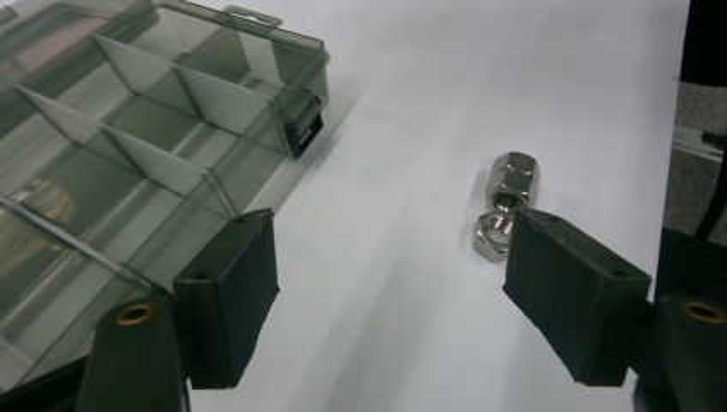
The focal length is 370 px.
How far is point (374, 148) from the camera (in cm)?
21.5
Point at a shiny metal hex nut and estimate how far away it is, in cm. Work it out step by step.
Location: (492, 227)
Opposite edges: (488, 257), (496, 211)
Apparent size = √((496 − 488)² + (257 − 211)²) = 47 px
Real size ≈ 2.3 cm
Distance = focal length × real size ÷ apparent size = 370 × 2.3 ÷ 47 = 18.1 cm
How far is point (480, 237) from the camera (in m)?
0.175
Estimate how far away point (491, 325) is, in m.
0.161
